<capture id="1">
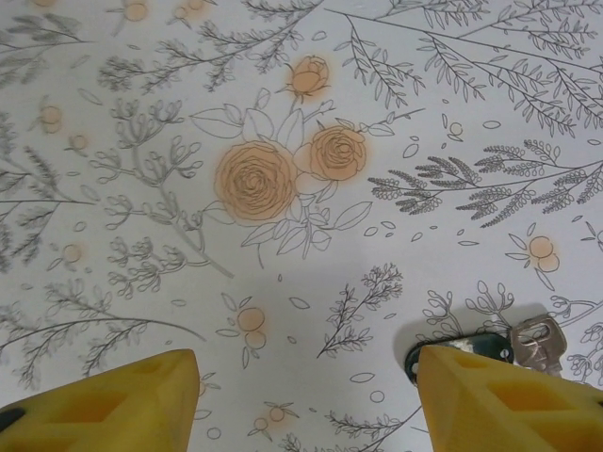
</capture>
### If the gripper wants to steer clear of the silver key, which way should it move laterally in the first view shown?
left

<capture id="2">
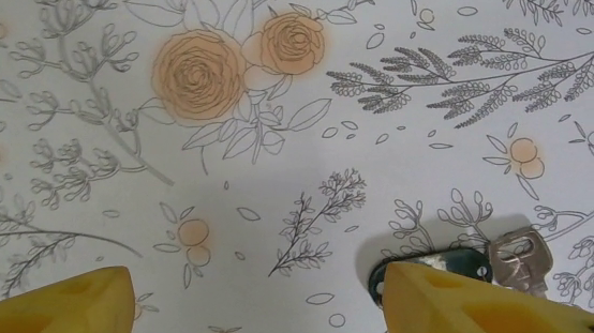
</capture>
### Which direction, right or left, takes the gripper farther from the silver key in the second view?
left

